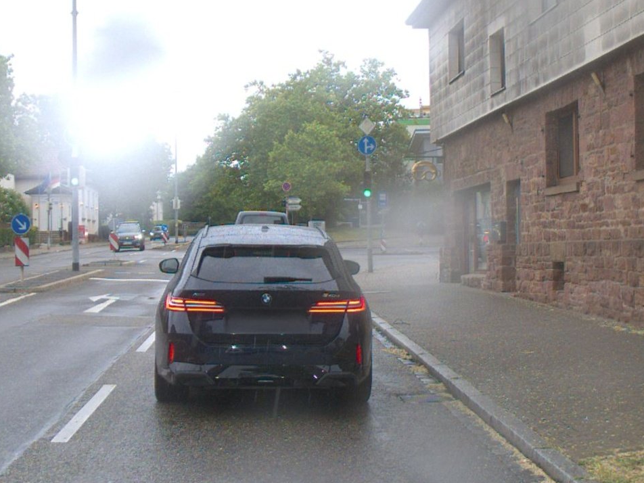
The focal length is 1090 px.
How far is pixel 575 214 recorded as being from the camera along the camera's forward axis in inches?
678

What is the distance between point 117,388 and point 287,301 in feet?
8.57

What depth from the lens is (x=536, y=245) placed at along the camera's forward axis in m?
18.9

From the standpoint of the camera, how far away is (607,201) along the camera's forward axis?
52.2ft

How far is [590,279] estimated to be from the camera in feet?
53.5

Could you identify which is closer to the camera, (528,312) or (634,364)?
(634,364)

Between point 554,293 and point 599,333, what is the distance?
435 cm

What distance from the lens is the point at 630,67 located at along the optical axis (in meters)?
14.8

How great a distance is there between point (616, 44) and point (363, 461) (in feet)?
27.1

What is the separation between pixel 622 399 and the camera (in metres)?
9.03

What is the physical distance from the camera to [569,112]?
18.2 m

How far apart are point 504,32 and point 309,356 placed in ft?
44.0

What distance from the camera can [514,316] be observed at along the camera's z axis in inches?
658

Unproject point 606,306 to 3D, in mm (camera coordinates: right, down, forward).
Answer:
(4036, 884, 15678)

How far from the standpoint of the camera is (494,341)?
43.8 ft

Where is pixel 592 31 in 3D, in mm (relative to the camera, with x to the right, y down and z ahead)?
(3846, -2851, 15588)

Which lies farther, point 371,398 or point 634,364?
point 634,364

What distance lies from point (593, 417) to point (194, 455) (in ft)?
9.97

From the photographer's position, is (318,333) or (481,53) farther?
(481,53)

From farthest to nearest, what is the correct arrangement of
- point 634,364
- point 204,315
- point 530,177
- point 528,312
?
1. point 530,177
2. point 528,312
3. point 634,364
4. point 204,315

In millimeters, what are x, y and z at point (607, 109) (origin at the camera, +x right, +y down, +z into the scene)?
(4111, -1821, 15852)

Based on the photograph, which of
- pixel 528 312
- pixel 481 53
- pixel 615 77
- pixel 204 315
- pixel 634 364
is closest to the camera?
pixel 204 315

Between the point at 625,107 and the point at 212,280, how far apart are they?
27.7 ft
